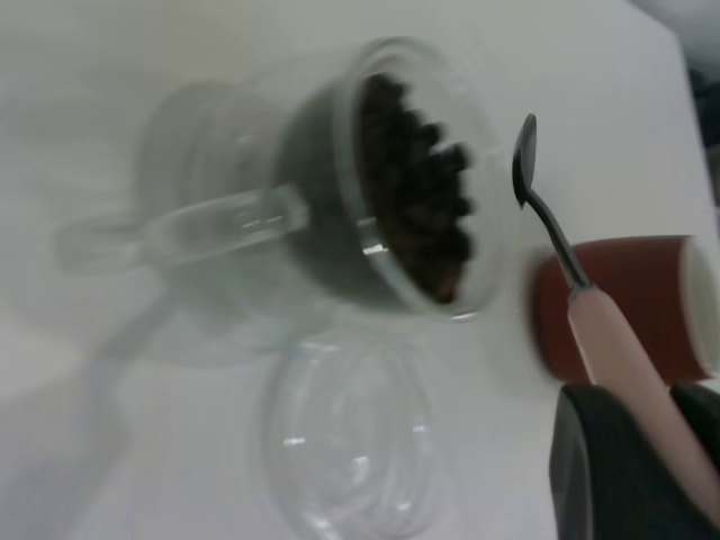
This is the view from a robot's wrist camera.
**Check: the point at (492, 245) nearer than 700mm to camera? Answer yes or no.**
Yes.

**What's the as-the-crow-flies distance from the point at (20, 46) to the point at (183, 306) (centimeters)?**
roughly 9.0cm

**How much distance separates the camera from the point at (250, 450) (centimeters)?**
Roughly 24.0cm.

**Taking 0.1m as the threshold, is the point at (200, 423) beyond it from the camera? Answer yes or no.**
Yes.

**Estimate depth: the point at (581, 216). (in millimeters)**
Maybe 498mm.

